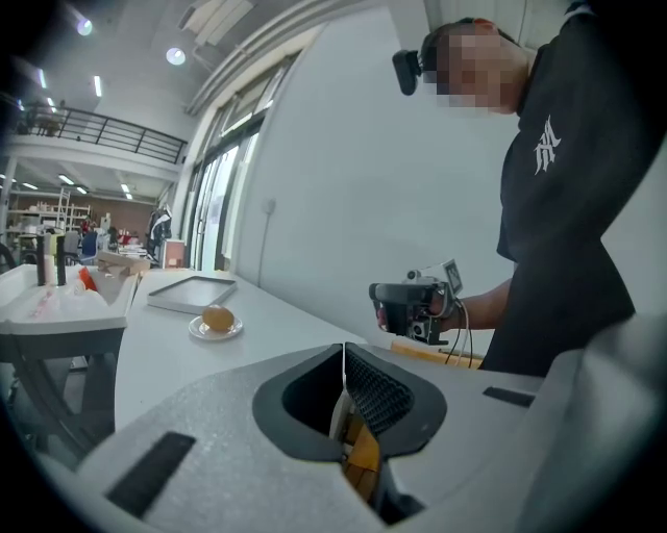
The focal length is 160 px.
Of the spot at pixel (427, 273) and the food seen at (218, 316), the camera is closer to the spot at pixel (427, 273).
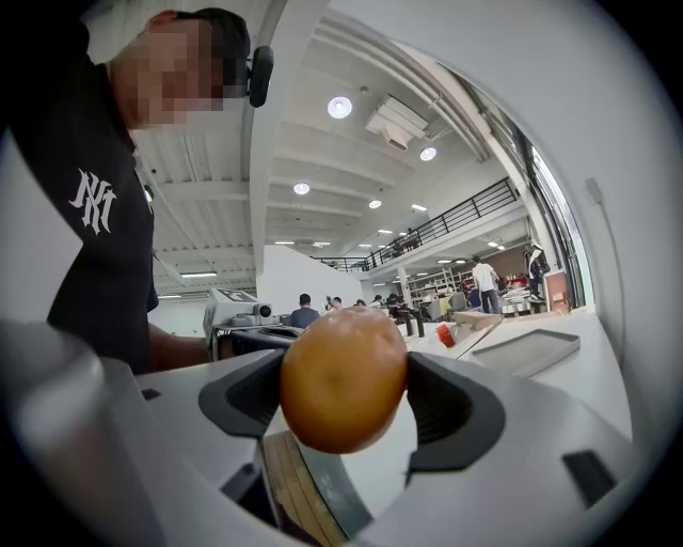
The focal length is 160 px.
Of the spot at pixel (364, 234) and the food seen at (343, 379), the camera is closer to the food seen at (343, 379).
